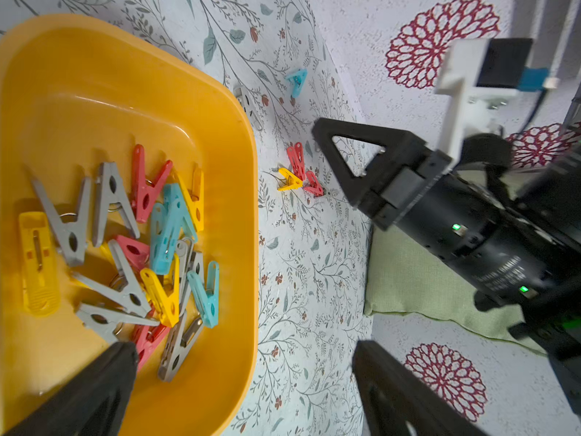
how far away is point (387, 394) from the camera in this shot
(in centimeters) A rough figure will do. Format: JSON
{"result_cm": 9}
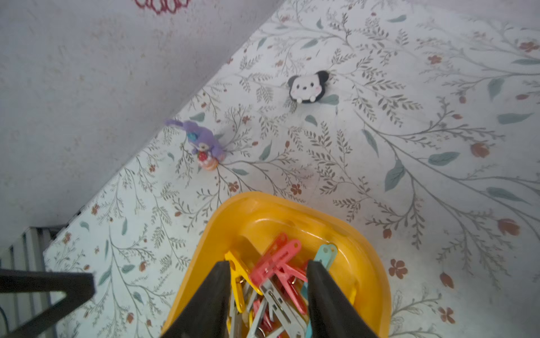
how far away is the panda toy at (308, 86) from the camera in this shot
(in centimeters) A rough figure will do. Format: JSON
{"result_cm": 27}
